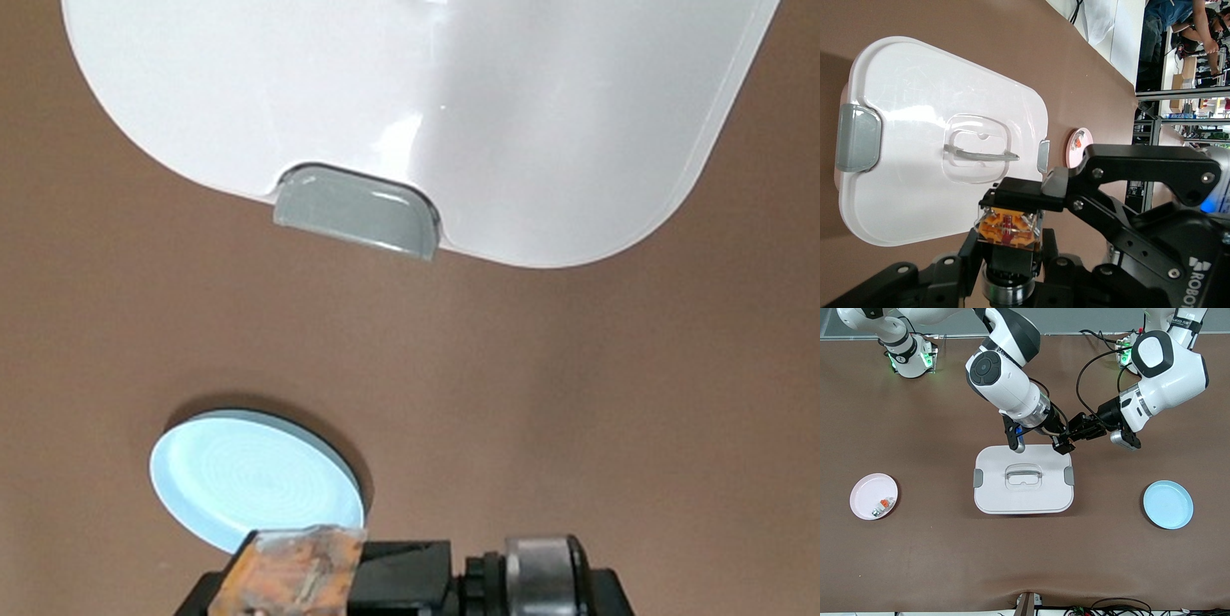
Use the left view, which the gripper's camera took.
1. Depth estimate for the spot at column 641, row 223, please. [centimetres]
Depth: 28.5 centimetres.
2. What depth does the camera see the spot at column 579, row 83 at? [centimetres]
I'd say 25.9 centimetres.
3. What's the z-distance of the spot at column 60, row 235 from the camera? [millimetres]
Maybe 559 millimetres.
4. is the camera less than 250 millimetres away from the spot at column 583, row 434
No.
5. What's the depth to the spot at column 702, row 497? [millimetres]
582 millimetres, roughly.
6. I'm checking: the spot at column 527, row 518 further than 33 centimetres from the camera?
Yes.
